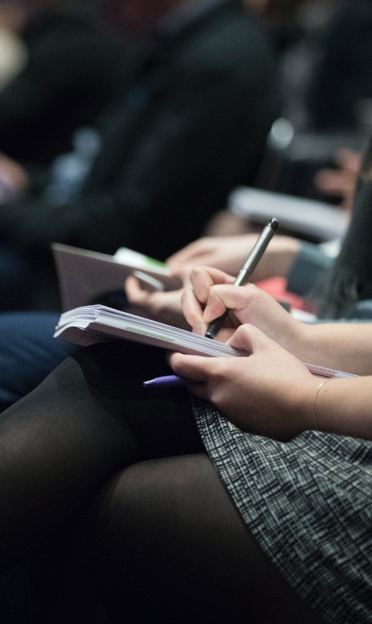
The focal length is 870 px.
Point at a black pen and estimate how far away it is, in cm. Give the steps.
Location: (247, 271)
Endpoints: (209, 337), (275, 219)
Size in pixels = √((275 - 209)² + (337 - 219)²) = 135 px
True size ≈ 10.8 cm
Distance = focal length · true size / size in pixels = 870 · 10.8 / 135 = 69.6 cm
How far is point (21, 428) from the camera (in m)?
0.606
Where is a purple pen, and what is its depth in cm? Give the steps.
Location: (168, 381)
Endpoints: (143, 384), (196, 381)
Size in pixels = √((196 - 143)² + (384 - 381)²) = 53 px
True size ≈ 3.8 cm
Distance = focal length · true size / size in pixels = 870 · 3.8 / 53 = 62.4 cm
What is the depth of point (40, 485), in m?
0.587
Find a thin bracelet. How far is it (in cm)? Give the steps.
Location: (315, 402)
Endpoints: (315, 430), (324, 379)
Size in pixels = √((324 - 315)² + (430 - 379)²) = 52 px
True size ≈ 3.5 cm
Distance = focal length · true size / size in pixels = 870 · 3.5 / 52 = 58.6 cm
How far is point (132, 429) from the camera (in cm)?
63.3
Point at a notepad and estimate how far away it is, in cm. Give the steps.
Location: (146, 333)
Endpoints: (59, 320), (353, 375)
Size in pixels = √((353 - 59)² + (375 - 320)²) = 299 px
True size ≈ 21.0 cm
Distance = focal length · true size / size in pixels = 870 · 21.0 / 299 = 61.1 cm
